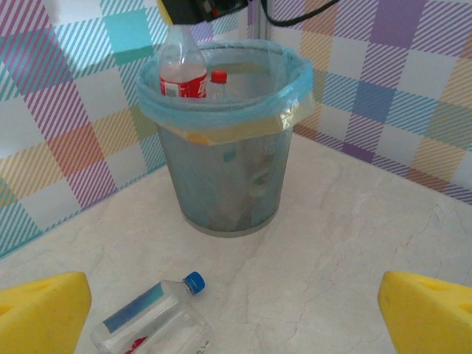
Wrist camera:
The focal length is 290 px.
The blue-capped bottle's position minus the fingertip position, in camera axes x right, y down, z forward, units of centimeters: what is it?
(-9.9, 16.0, 29.9)
